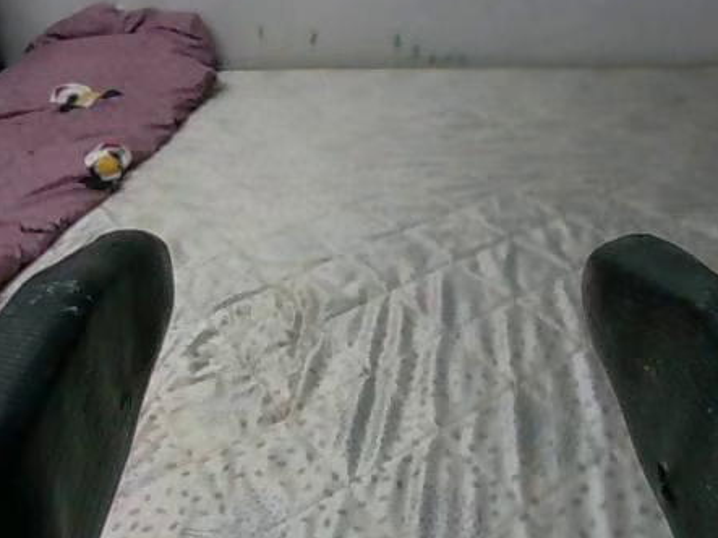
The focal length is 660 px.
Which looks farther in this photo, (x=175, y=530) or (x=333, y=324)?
(x=333, y=324)

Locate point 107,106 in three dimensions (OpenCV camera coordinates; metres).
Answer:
(-0.471, -0.305, 1.198)

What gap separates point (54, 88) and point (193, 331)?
2.612 ft

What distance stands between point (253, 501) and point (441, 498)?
0.487 feet

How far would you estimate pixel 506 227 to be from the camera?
83.7 centimetres

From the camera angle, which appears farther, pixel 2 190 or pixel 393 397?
pixel 2 190

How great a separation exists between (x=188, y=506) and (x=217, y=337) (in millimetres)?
202

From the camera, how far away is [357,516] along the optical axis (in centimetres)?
51.8

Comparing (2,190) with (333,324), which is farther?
(2,190)

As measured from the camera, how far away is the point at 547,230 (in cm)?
82.5

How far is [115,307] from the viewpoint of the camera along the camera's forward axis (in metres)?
0.080

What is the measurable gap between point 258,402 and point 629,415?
0.553m

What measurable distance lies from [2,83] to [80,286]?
4.657 feet

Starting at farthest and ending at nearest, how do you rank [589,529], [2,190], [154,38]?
[154,38] → [2,190] → [589,529]

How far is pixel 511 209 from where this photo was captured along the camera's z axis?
0.873 meters

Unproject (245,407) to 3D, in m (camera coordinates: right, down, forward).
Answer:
(-0.106, 0.128, 0.616)

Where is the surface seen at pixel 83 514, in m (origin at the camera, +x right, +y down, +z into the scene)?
(-0.031, 0.027, 0.074)

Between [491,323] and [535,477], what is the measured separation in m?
0.189

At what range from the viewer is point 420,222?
86.0 cm

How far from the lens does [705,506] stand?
7.5 cm

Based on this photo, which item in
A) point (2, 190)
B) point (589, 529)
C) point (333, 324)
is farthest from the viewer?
point (2, 190)

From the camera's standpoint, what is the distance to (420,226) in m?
0.853

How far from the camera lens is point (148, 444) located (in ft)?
1.925
